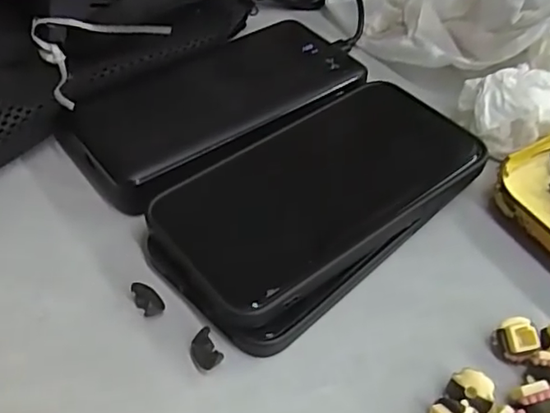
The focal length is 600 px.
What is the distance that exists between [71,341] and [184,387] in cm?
5.2

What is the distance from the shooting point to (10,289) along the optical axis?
0.838 feet

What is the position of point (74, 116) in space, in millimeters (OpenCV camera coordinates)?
(-101, -45, 298)

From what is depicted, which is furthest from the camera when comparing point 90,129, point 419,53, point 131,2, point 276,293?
point 419,53

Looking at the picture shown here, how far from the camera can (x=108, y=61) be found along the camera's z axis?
32.0 cm

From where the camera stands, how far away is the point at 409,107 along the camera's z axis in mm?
308

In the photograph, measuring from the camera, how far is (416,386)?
23.3cm

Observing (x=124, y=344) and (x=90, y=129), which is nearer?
(x=124, y=344)

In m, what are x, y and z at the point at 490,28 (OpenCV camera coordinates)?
(0.127, -0.105, 0.355)

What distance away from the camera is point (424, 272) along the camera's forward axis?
0.883 feet

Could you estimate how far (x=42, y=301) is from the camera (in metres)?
0.253

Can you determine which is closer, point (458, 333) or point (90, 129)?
point (458, 333)

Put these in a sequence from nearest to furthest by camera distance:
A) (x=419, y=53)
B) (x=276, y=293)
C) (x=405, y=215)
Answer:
(x=276, y=293)
(x=405, y=215)
(x=419, y=53)

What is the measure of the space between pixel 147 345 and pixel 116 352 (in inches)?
0.50

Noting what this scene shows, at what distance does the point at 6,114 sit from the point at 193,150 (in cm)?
9.1

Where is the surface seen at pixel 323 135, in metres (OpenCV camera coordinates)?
(0.024, -0.035, 0.299)

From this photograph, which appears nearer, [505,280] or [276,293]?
[276,293]

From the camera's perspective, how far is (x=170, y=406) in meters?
0.225

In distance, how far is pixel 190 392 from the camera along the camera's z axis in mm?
229

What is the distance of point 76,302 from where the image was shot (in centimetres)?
25.4

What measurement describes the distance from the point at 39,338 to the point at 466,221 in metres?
0.203

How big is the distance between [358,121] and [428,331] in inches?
4.40

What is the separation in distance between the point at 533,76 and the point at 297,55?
12.6 centimetres
